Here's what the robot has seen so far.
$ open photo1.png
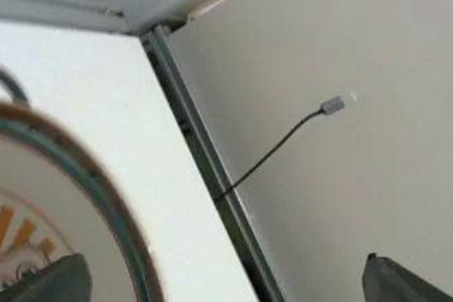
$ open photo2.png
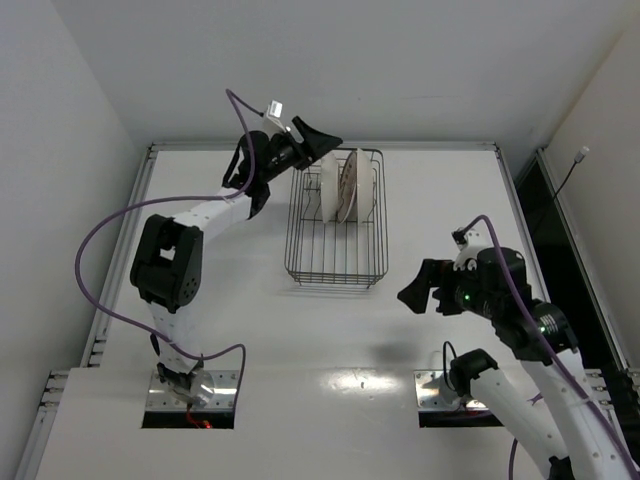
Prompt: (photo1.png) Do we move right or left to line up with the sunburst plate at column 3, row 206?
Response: Left.

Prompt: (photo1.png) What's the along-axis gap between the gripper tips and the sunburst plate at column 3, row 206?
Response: 0.077m.

